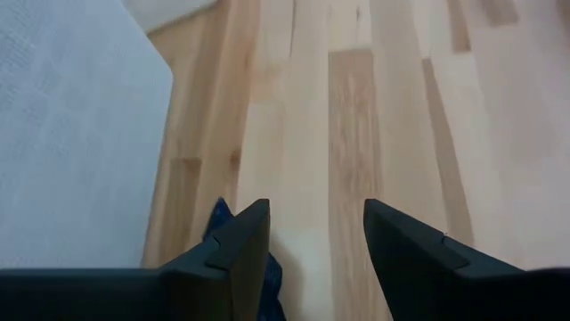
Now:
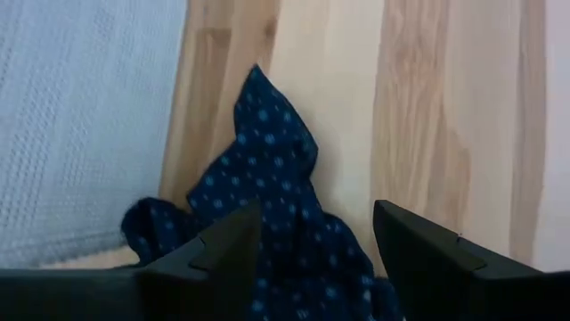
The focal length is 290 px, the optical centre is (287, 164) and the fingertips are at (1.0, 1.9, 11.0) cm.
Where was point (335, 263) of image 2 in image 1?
out of view
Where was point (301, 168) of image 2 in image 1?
[266, 292]
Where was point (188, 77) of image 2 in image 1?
[163, 201]
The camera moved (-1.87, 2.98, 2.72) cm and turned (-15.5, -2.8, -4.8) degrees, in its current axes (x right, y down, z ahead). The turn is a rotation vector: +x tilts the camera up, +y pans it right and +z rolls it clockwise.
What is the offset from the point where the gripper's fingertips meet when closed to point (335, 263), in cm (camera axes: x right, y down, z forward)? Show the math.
Same point in image 1: out of view, so can't triangulate
Depth by eye ≈ 18.6 cm
Right of the camera = (x - centre x) * depth / focal length = (335 - 287) * 18.6 / 290 = 3.1 cm
Down from the camera = (y - centre y) * depth / focal length = (263 - 164) * 18.6 / 290 = 6.3 cm
From the fingertips = (right, down, depth) - fingertips = (3.1, 6.3, 18.6) - (1.0, 1.9, 11.0) = (2.1, 4.4, 7.6) cm
Between the fingers? no
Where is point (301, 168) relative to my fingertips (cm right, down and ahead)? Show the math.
Same point in image 1: (266, 292)
Lens distortion: small
Corrected for the turn = (266, 292) rotated by (15.5, 2.8, 4.8) degrees = (275, 205)
Shift in y = 205 - 168 = 37 px
Pixels from centre = 205 - 164 = 41 px
Depth = (focal length * move down - pixels from centre * move ahead) / shift = (290 * 2.98 - 41 * 2.72) / 37 = (864.2 - 111.52) / 37 = 752.68 / 37 = 20.3 cm
Right of the camera = (x - centre x) * depth / focal length = (301 - 287) * 20.3 / 290 = 1.0 cm
Down from the camera = (y - centre y) * depth / focal length = (168 - 164) * 20.3 / 290 = 0.3 cm
From the fingertips = (right, down, depth) - fingertips = (1.0, 0.3, 20.3) - (1.0, 1.9, 11.0) = (0.0, -1.6, 9.3) cm
Between the fingers? no
